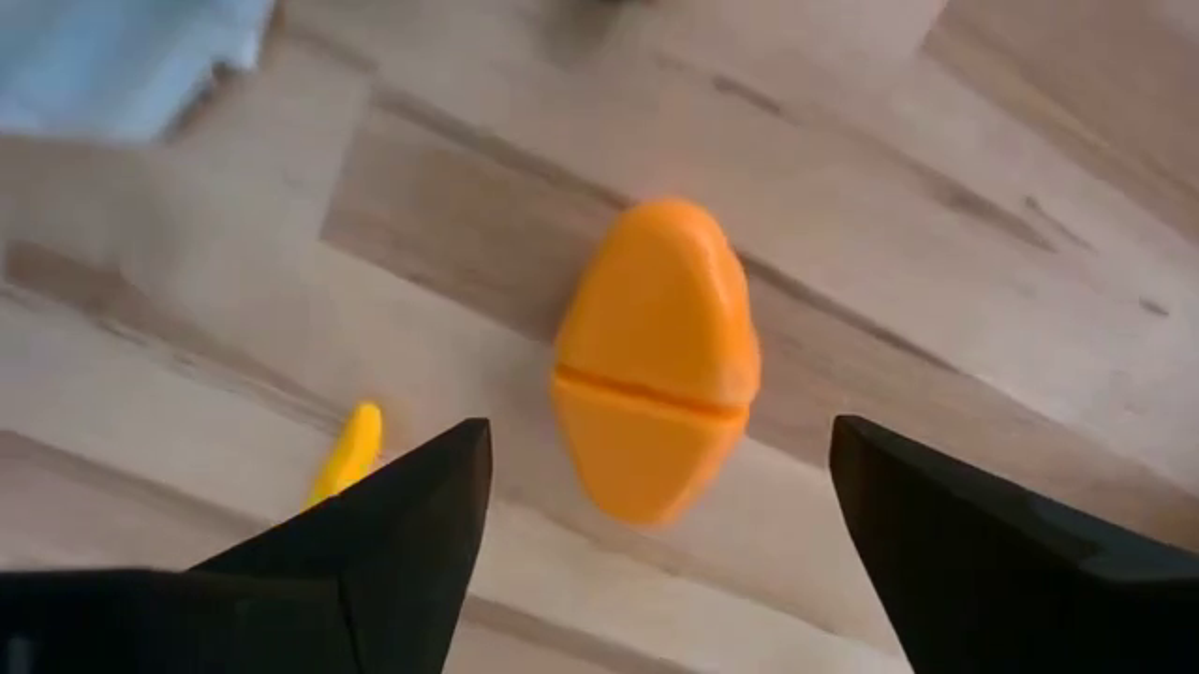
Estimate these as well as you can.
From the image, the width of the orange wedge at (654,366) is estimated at 4.3 cm.
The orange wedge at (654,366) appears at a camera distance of 12.2 cm.
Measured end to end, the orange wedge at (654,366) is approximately 7.1 cm.
